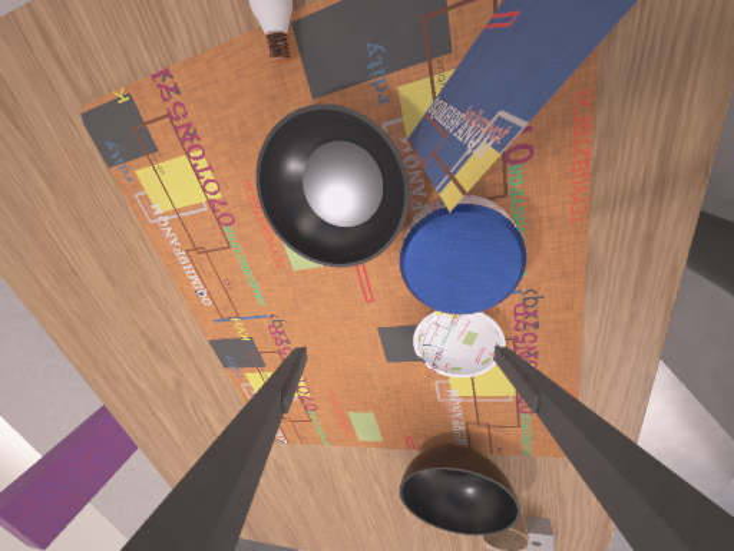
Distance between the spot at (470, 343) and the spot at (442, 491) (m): 0.220
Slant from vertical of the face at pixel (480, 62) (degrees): 19
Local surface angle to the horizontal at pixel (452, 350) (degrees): 2
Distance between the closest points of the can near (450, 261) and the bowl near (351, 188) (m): 0.006
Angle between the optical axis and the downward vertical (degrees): 30
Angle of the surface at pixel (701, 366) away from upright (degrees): 0
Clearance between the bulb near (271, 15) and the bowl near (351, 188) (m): 0.035
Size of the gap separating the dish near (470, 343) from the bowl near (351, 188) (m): 0.076
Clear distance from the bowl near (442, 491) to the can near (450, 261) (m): 0.167
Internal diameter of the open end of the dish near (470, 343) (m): 0.070
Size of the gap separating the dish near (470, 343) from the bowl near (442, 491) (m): 0.089
